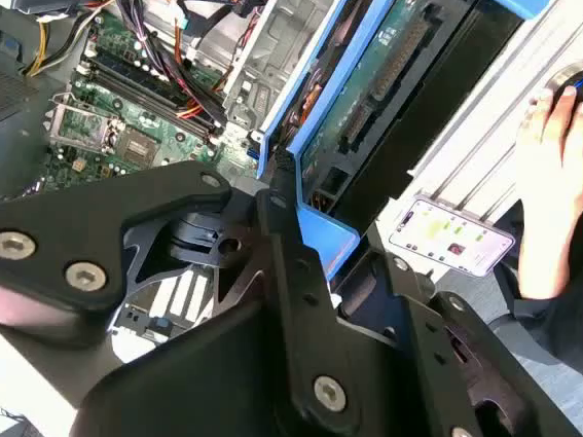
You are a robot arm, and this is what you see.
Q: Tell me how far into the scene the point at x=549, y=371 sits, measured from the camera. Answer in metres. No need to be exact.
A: About 2.05 metres.
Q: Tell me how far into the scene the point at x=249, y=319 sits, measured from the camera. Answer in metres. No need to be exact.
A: About 0.08 metres.
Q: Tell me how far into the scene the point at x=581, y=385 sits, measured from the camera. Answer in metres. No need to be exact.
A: About 2.11 metres.
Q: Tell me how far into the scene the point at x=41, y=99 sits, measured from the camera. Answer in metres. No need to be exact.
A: About 0.40 metres.
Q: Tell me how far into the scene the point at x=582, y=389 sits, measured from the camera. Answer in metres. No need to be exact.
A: About 2.12 metres.
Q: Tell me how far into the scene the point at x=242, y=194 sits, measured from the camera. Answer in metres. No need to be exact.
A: About 0.12 metres.
